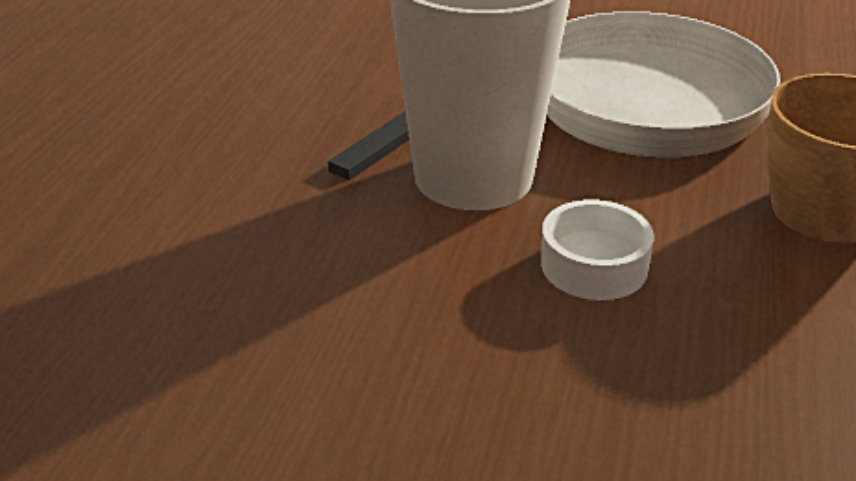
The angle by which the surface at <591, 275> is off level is 89 degrees.
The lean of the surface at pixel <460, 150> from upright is 7 degrees.
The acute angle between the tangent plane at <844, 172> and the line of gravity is 4 degrees.
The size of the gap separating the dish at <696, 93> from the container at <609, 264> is 0.066 m.
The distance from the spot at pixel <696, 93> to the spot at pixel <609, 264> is 0.189 m.
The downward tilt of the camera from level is 37 degrees.
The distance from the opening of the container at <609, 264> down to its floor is 0.014 m.
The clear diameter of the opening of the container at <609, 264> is 0.040 m.
